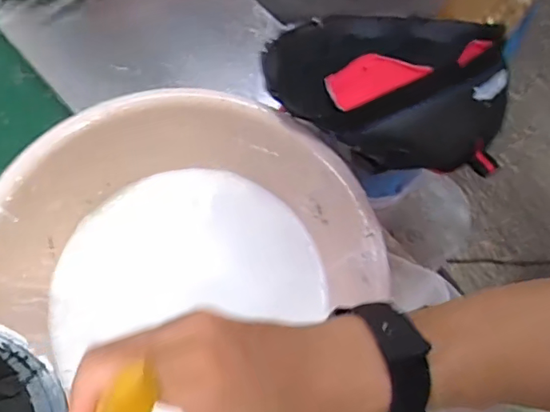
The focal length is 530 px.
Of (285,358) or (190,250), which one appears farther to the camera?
(190,250)

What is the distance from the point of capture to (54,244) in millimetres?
473

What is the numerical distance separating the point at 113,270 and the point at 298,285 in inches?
6.82

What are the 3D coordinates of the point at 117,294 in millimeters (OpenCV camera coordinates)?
(-145, 82, 490)

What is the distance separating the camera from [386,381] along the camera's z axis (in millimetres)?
252

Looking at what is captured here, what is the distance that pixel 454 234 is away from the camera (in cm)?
52.4

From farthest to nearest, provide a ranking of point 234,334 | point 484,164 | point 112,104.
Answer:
1. point 112,104
2. point 484,164
3. point 234,334

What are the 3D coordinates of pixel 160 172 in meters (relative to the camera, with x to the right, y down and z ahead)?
(-0.111, -0.032, 0.511)

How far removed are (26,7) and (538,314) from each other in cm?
60.6

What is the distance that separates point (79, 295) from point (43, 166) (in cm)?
12.7

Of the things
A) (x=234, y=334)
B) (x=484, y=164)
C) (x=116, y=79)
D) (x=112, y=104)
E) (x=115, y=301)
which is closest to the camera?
(x=234, y=334)

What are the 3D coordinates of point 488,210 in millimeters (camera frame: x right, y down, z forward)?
(527, 10, 1326)

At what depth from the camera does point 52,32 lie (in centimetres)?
60.4

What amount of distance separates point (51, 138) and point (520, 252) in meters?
1.220

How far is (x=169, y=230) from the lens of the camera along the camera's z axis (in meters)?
0.509

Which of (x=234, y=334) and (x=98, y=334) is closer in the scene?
(x=234, y=334)

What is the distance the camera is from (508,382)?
1.089 feet

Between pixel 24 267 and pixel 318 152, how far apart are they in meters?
0.261

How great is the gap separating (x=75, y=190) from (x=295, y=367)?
1.010ft

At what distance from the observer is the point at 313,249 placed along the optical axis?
483mm

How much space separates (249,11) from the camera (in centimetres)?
61.5

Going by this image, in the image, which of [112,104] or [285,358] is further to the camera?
[112,104]

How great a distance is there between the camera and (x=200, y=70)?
585mm
